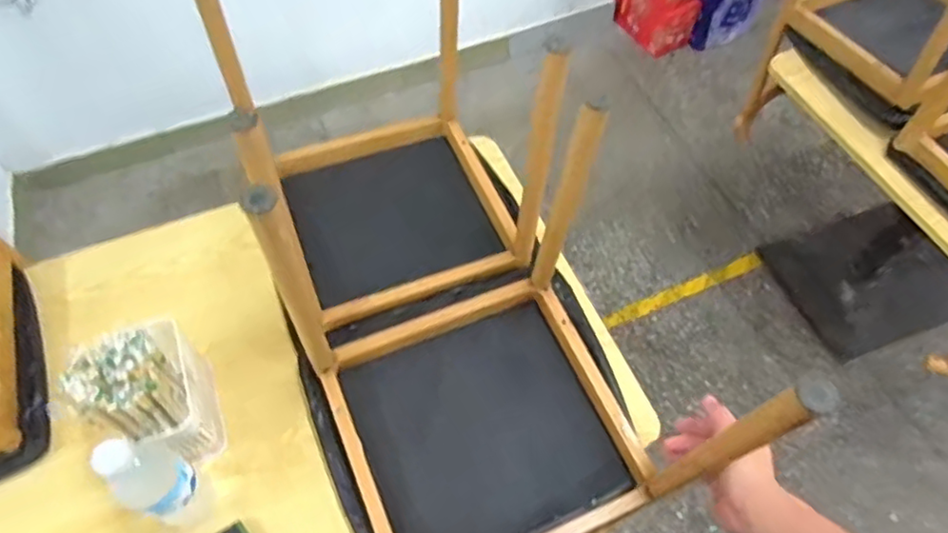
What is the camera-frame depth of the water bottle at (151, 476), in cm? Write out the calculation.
Edge pixels: (90, 455), (212, 500)
Physical size across the view ≈ 14.3 cm
Apparent size = √((212 − 90)² + (500 − 455)²) = 130 px
Focal length ≈ 620 px
Distance from the camera = focal length × physical size / apparent size = 620 × 14.3 / 130 = 68.2 cm
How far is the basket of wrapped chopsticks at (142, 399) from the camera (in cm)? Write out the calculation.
Edge pixels: (61, 391), (216, 391)
Physical size across the view ≈ 17.7 cm
Apparent size = 216 − 61 = 155 px
Distance from the camera = focal length × physical size / apparent size = 620 × 17.7 / 155 = 70.8 cm
